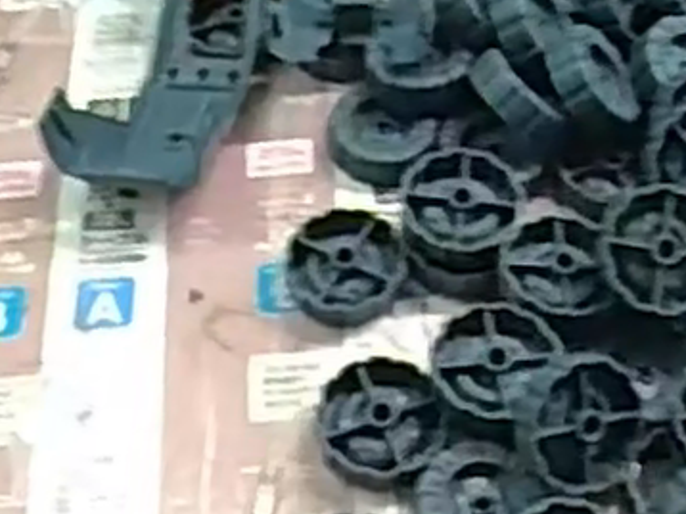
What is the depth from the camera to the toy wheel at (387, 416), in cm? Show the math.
Edge pixels: (381, 356), (382, 491)
Physical size parallel to the image plane: about 4.0 cm
Size in the image = sqrt((382 - 381)^2 + (491 - 356)^2) = 135 px
Focal length: about 1370 px
Distance = focal length * physical size / size in the image = 1370 * 4.0 / 135 = 40.6 cm
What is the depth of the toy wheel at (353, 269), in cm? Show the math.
Edge pixels: (283, 271), (409, 270)
Physical size parallel to the image plane: about 4.1 cm
Size in the image = sqrt((409 - 283)^2 + (271 - 270)^2) = 126 px
Distance = focal length * physical size / size in the image = 1370 * 4.1 / 126 = 44.6 cm
